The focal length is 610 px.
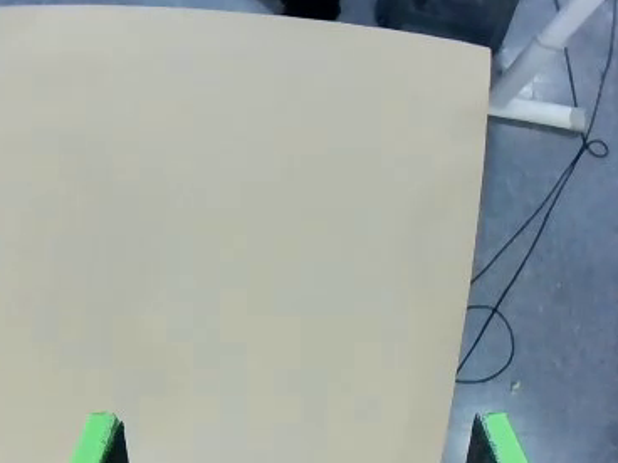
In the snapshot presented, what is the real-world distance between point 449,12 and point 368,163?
37.35 inches

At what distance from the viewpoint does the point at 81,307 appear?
23.42 inches

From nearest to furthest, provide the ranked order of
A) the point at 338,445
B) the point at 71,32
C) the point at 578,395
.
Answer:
the point at 338,445 < the point at 71,32 < the point at 578,395

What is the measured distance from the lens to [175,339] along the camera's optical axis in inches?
23.23

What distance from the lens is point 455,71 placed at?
61.7 centimetres

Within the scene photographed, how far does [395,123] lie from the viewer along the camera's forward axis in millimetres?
610

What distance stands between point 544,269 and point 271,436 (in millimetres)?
1110

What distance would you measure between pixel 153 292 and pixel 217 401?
12.7 cm

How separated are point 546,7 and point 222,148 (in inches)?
53.14

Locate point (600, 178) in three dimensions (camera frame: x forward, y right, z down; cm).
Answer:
(149.7, 77.6, -15.0)

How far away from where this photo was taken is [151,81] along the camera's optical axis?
620mm

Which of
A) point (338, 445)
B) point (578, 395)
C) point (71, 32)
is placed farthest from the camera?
point (578, 395)

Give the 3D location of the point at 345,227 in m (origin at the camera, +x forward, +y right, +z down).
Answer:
(0.599, 0.036, -0.004)

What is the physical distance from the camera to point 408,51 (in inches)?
24.42

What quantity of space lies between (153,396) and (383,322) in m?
0.242

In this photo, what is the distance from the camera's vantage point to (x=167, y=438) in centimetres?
58.0

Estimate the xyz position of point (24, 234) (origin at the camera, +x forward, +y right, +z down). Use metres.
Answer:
(0.604, -0.304, -0.001)

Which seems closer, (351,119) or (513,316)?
(351,119)

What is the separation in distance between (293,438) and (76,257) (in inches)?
11.39

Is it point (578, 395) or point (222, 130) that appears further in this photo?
point (578, 395)

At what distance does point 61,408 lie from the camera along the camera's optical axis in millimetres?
585

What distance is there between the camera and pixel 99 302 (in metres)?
0.595

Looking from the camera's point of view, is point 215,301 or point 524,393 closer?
point 215,301
